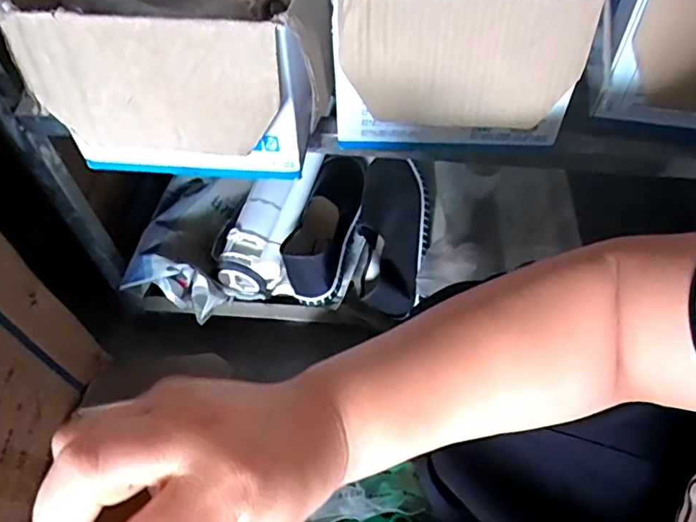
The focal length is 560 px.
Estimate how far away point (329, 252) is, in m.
0.80
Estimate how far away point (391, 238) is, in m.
0.79
